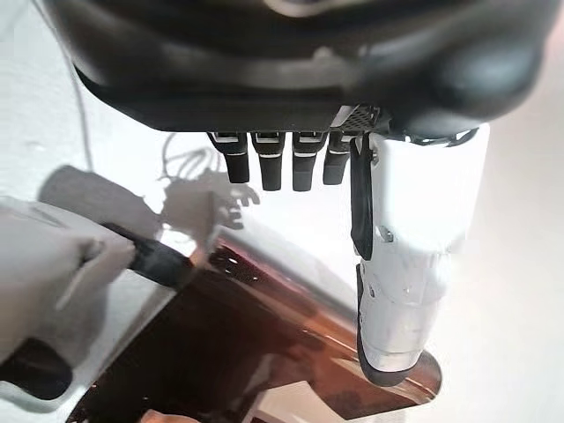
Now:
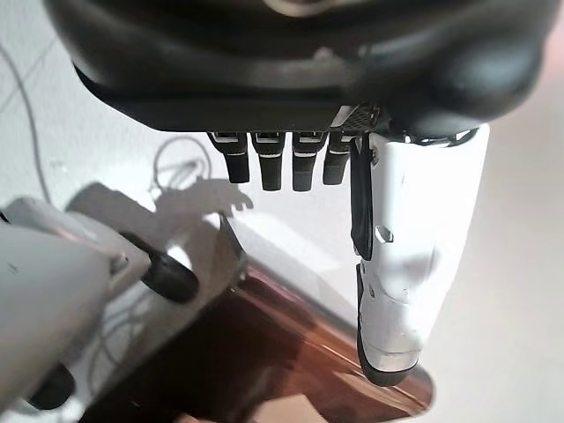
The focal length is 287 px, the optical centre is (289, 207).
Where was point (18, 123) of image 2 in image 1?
out of view
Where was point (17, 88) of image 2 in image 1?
out of view
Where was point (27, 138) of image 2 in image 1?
out of view
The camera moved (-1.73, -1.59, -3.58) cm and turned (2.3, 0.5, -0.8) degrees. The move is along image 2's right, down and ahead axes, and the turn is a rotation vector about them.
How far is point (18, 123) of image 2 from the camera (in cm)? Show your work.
Match in image 1: out of view, so can't triangulate
Depth by eye ≈ 50.0 cm
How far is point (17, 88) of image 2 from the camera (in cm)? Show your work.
Match in image 1: out of view, so can't triangulate
Depth by eye ≈ 50.0 cm
